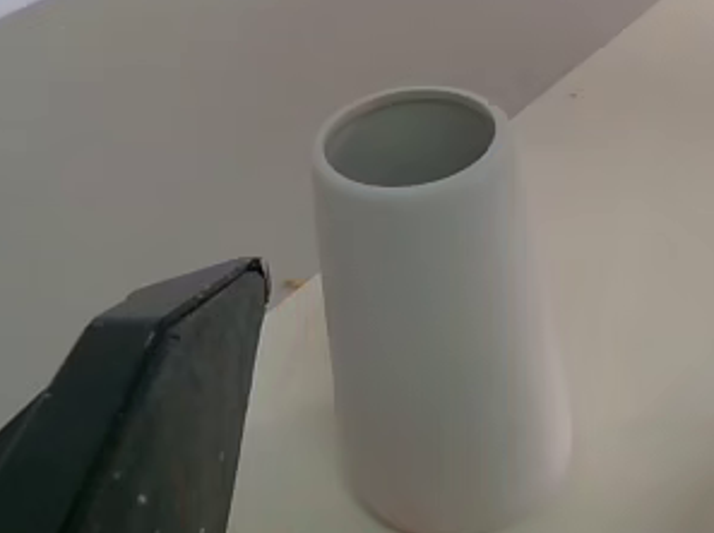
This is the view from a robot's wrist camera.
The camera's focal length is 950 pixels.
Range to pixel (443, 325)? 26.2 cm.
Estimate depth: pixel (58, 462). 6.8 cm.
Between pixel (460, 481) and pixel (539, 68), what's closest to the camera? Pixel (460, 481).
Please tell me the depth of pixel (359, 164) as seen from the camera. 27.1 cm.
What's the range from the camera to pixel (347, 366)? 28.6 cm.
